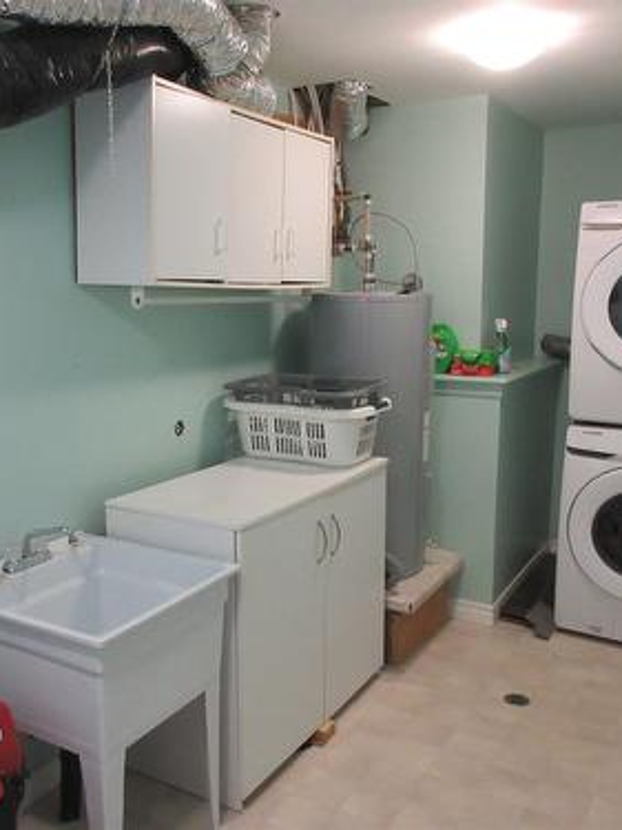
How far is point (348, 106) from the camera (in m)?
3.375
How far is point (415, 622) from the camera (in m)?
3.289
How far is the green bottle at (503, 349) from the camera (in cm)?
360.9
